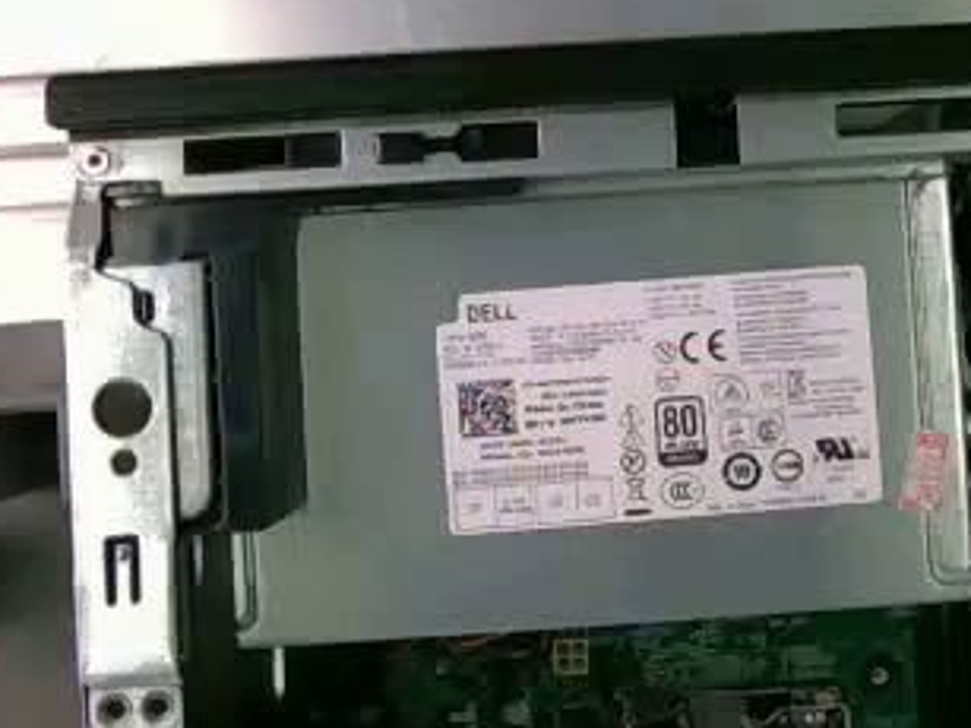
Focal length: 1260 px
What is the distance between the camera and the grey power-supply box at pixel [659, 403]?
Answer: 22.3 centimeters, roughly.
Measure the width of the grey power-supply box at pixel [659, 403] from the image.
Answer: Probably around 7.6 centimeters.
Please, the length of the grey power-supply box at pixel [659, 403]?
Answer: It's 11.7 centimeters long.
